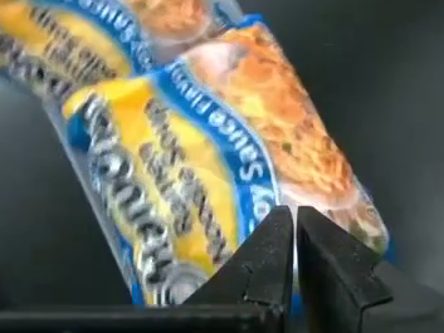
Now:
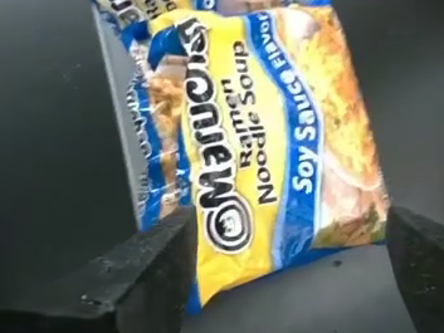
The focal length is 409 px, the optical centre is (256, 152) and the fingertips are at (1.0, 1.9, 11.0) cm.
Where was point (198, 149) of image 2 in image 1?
[132, 229]
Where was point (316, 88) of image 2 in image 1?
[253, 118]
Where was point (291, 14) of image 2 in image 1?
[208, 50]
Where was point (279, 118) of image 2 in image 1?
[216, 166]
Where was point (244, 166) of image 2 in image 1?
[183, 231]
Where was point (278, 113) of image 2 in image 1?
[213, 161]
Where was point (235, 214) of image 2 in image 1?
[186, 281]
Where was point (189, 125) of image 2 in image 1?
[115, 207]
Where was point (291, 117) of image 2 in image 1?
[230, 159]
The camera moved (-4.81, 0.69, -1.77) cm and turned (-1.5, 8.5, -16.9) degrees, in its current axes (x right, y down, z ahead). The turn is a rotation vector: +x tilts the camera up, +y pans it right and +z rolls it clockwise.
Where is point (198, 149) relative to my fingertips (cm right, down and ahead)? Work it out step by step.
In image 1: (132, 229)
Lens distortion: small
Without the rotation = (132, 229) rotated by (1.5, -8.5, 16.9) degrees = (47, 172)
Disparity in x = 47 − 198 = -151 px
Pixels from centre = 47 − 256 = -209 px
Depth = (focal length × move right − pixels from centre × move ahead) / disparity = (409 × (-4.81) − (-209) × (-1.77)) / (-151) = (-1967.29 − 369.93) / (-151) = -2337.22 / (-151) = 15.5 cm
Right of the camera = (x − centre x) × depth / focal length = (198 − 256) × 15.5 / 409 = -2.2 cm
Down from the camera = (y − centre y) × depth / focal length = (149 − 152) × 15.5 / 409 = -0.1 cm
From the fingertips = (right, down, depth) − fingertips = (-2.2, -0.1, 15.5) − (1.0, 1.9, 11.0) = (-3.2, -2.0, 4.5) cm
If I closed now, would that point be between the fingertips? no
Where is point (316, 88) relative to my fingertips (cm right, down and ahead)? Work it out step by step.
In image 1: (253, 118)
Lens distortion: small
Without the rotation = (253, 118) rotated by (1.5, -8.5, 16.9) degrees = (204, 99)
Disparity in x = 204 − 316 = -112 px
Pixels from centre = 204 − 256 = -52 px
Depth = (focal length × move right − pixels from centre × move ahead) / disparity = (409 × (-4.81) − (-52) × (-1.77)) / (-112) = (-1967.29 − 92.04) / (-112) = -2059.33 / (-112) = 18.4 cm
Right of the camera = (x − centre x) × depth / focal length = (316 − 256) × 18.4 / 409 = 2.7 cm
Down from the camera = (y − centre y) × depth / focal length = (88 − 152) × 18.4 / 409 = -2.9 cm
From the fingertips = (right, down, depth) − fingertips = (2.7, -2.9, 18.4) − (1.0, 1.9, 11.0) = (1.7, -4.8, 7.4) cm
If I closed now, would that point be between the fingertips? no
